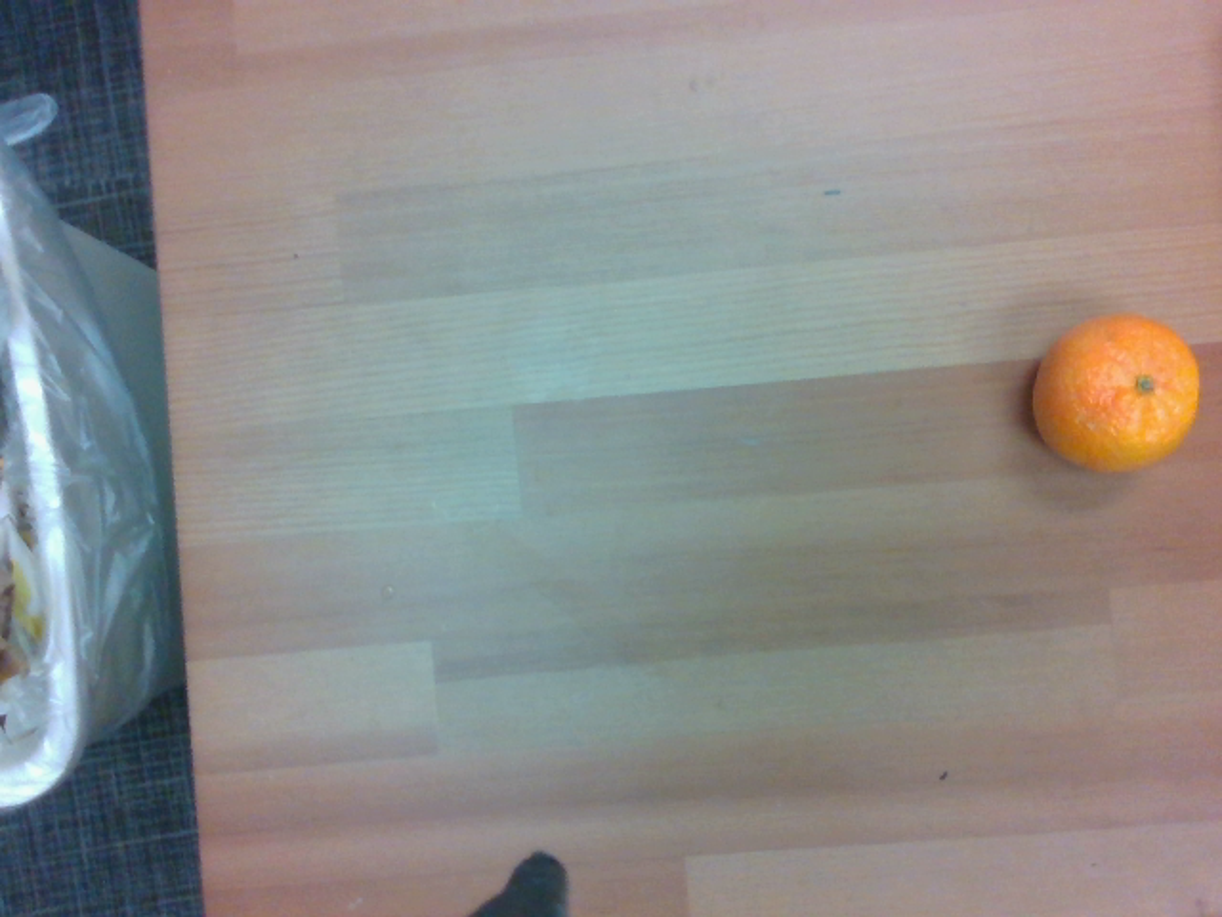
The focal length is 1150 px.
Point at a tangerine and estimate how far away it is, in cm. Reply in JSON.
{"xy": [1119, 394], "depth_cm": 39.1}
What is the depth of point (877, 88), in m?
0.44
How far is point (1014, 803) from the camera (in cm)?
42.9
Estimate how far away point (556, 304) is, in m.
0.45
